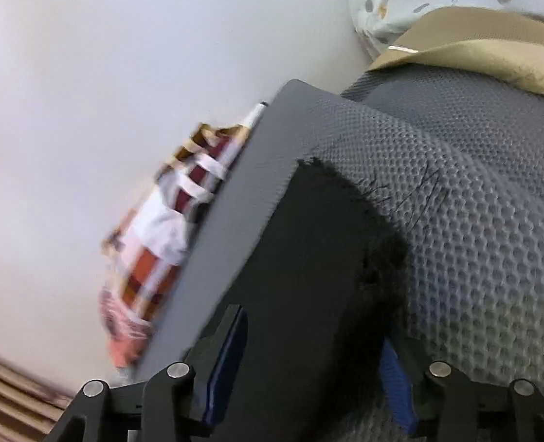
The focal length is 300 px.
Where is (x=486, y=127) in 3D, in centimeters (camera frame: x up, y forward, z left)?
(7.4, 17.8, -16.0)

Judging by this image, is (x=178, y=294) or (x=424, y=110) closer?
(x=424, y=110)

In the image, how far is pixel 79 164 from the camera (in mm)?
657

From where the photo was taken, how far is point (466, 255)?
10.2 cm

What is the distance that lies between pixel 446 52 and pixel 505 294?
9.76 inches

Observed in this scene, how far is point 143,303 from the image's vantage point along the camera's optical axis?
2.066 feet

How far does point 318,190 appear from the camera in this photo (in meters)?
0.21

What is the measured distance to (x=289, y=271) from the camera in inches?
7.61

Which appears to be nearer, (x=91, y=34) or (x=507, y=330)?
(x=507, y=330)

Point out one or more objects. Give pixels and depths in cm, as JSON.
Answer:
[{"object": "frayed leg hem", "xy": [307, 269], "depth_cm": 17.8}, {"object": "gold cloth", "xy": [526, 50], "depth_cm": 14.7}]

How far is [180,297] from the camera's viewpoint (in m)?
0.52

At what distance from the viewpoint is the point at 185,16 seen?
0.54 meters

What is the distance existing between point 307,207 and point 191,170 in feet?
1.42

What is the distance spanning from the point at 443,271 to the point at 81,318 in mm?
1137

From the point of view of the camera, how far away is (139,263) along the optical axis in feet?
2.02

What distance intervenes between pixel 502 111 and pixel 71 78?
0.82m

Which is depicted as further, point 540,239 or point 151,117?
point 151,117

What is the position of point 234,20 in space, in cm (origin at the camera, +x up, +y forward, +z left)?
(44.2, 55.5, 9.6)
